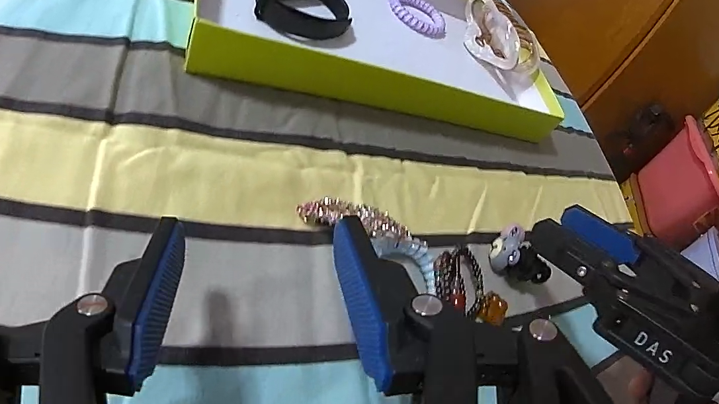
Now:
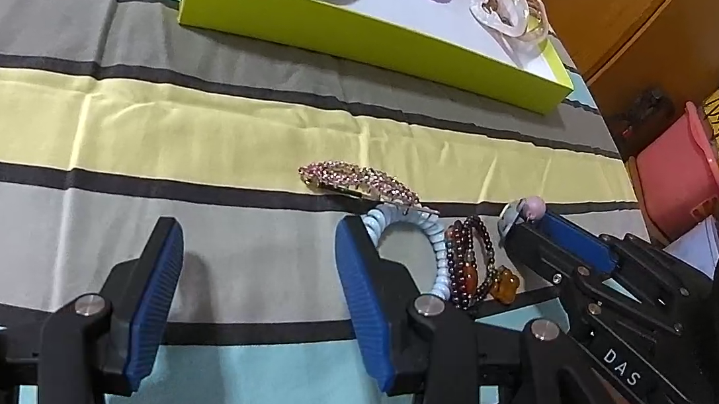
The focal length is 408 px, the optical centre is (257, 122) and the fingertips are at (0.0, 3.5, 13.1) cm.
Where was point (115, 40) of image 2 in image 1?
[126, 88]
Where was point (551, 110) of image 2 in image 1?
[544, 138]
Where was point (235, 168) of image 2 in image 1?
[239, 207]
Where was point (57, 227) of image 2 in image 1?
[77, 263]
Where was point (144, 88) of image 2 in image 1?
[154, 134]
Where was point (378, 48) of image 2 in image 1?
[372, 90]
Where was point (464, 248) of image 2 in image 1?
[451, 277]
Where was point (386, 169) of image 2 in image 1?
[378, 205]
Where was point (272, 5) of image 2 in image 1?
[272, 54]
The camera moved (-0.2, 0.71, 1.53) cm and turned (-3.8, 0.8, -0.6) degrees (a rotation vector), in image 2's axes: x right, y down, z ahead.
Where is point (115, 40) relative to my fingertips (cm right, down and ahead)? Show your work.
Same point in image 1: (126, 88)
Lens distortion: too large to triangulate
Estimated depth ~ 17.6 cm
Right of the camera ~ -6.5 cm
Down from the camera ~ -3.8 cm
From the fingertips = (right, down, depth) - fingertips = (-6.5, -3.8, 17.6) - (0.0, 3.5, 13.1) = (-6.5, -7.3, 4.5) cm
Would the fingertips close on that exact spot? no
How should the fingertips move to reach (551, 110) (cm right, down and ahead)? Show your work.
Same point in image 1: (544, 138)
Lens distortion: too large to triangulate
Estimated depth ~ 25.0 cm
Right of the camera ~ 22.3 cm
Down from the camera ~ -0.9 cm
From the fingertips = (right, down, depth) - fingertips = (22.3, -0.9, 25.0) - (0.0, 3.5, 13.1) = (22.3, -4.4, 11.9) cm
Would the fingertips close on that exact spot? no
